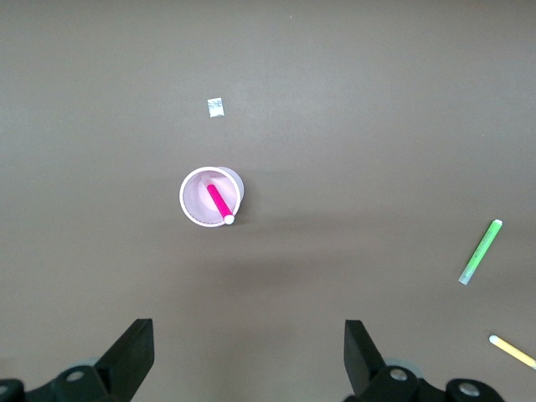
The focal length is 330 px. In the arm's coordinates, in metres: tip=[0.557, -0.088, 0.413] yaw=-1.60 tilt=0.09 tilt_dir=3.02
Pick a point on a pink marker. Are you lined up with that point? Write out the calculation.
Pink marker: pixel (219, 200)
Where the gripper would land: (266, 196)
Offset right in the image ≈ -0.071 m
Offset up in the image ≈ 0.008 m
Image right, in the arm's axes = (cos(yaw), sin(yaw)) = (cos(-1.60), sin(-1.60)) = (-0.029, -1.000)
Image up, in the arm's axes = (-sin(yaw), cos(yaw)) = (1.000, -0.029)
Move = offset right × image right + offset up × image up = -0.071 × (-0.029, -1.000) + 0.008 × (1.000, -0.029) = (0.010, 0.071) m
Goal = tip + move = (0.557, -0.088) + (0.010, 0.071) = (0.567, -0.017) m
Length of the move = √(0.010² + 0.071²) = 0.072 m
Lined up (within 0.02 m)? 0.072 ≥ 0.02, so no
